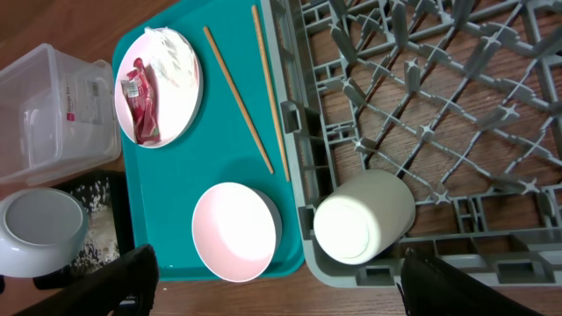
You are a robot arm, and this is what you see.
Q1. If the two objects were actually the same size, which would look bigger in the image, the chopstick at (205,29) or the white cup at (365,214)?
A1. the white cup

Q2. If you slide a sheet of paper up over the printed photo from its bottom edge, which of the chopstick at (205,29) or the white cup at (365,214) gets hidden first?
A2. the white cup

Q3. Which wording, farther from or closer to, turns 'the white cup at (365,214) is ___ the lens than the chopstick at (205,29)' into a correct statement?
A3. closer to

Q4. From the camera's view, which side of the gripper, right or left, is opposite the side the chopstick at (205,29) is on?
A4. right

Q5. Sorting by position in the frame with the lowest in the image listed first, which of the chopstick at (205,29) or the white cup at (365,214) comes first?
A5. the white cup

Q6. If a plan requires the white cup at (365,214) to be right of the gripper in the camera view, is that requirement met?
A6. yes

